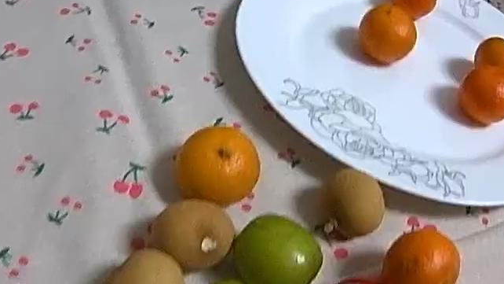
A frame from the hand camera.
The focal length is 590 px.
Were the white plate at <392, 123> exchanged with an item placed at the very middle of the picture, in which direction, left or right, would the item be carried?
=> right
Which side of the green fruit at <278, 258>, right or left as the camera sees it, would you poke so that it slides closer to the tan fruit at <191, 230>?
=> right
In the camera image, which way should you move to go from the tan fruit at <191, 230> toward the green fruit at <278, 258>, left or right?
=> right
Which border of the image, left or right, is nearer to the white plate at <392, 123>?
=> right
